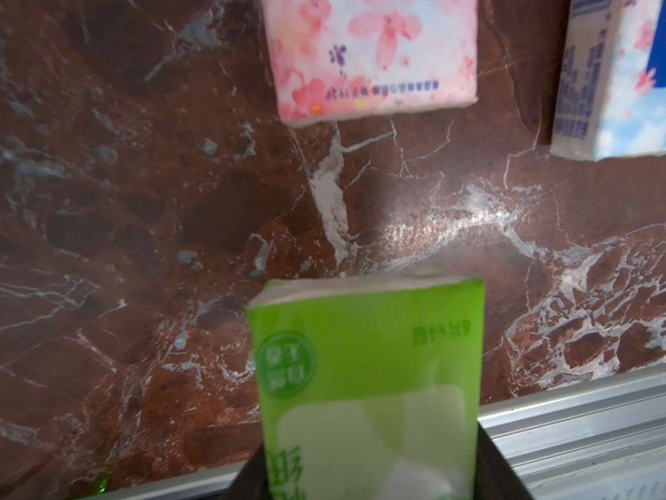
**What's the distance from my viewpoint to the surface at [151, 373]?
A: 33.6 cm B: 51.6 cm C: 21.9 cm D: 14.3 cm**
D

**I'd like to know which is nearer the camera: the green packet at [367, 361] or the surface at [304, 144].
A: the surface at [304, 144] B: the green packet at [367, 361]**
B

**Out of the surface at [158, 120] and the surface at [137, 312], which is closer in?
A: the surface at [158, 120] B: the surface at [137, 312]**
A

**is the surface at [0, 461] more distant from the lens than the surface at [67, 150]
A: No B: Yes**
B

